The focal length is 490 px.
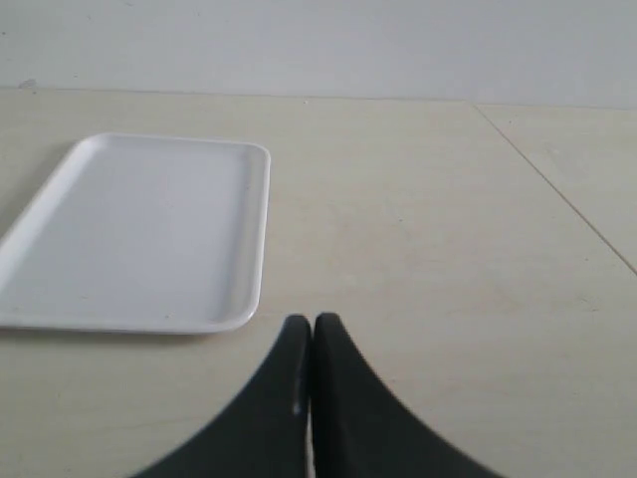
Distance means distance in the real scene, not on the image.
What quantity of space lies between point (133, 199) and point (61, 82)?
0.275 m

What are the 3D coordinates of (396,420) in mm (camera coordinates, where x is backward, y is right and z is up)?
(-74, 12, -30)

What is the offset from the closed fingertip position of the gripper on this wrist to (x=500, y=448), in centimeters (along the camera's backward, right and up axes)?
(-16.8, 10.7, -10.2)

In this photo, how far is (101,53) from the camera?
0.605 meters

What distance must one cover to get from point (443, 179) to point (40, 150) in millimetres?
420

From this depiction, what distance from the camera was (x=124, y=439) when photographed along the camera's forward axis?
271mm

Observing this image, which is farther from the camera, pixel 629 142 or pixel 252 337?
pixel 629 142

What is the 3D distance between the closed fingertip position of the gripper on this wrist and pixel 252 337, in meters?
0.226

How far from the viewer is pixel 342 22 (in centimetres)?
61.9

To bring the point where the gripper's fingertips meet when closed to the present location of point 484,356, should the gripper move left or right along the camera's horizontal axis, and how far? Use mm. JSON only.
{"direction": "right", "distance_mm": 117}

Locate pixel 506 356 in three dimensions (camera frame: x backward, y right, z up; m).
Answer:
(-0.344, 0.132, -0.096)

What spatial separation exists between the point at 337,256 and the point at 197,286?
0.118 m

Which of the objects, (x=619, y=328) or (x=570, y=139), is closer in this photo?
(x=619, y=328)

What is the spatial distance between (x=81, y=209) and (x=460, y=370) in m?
0.336

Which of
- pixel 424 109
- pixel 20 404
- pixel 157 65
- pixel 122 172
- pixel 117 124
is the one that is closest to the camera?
pixel 20 404

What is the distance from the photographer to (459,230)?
46.1 centimetres

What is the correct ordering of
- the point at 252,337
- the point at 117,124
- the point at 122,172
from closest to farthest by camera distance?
the point at 252,337, the point at 122,172, the point at 117,124

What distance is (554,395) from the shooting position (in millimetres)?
321

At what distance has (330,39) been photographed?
24.86 inches

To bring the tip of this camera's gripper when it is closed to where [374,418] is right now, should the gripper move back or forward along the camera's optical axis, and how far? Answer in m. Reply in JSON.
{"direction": "back", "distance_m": 0.046}

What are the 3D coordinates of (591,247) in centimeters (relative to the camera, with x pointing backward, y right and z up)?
(-45.8, 25.5, -2.8)

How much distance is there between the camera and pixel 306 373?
0.090 metres

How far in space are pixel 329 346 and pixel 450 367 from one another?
260 mm

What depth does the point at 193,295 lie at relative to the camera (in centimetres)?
36.3

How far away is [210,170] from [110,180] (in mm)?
94

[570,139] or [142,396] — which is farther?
[570,139]

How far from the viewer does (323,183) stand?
1.663ft
